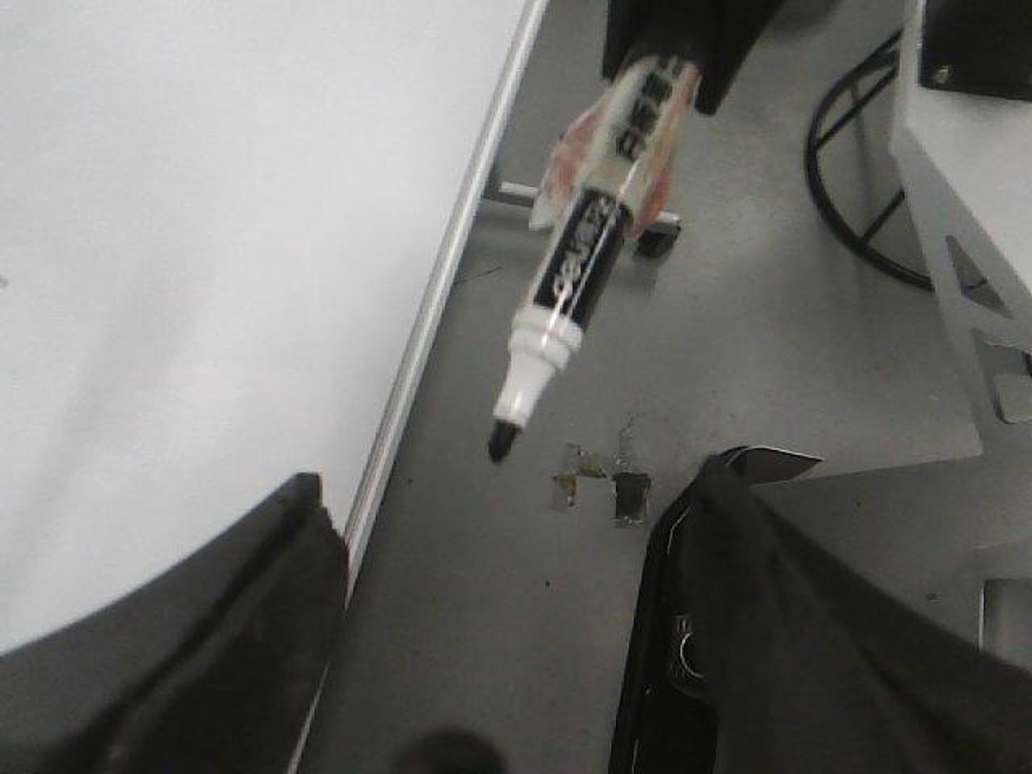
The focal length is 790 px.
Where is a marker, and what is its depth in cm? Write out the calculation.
Location: (629, 149)
Edge pixels: (498, 461), (665, 57)
Size in pixels = sqrt((665 - 498)^2 + (461 - 57)^2) = 437 px
True size: about 9.5 cm
Distance = focal length * true size / size in pixels = 790 * 9.5 / 437 = 17.2 cm
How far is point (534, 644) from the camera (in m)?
1.037
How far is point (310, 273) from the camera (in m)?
0.403
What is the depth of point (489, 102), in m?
0.523
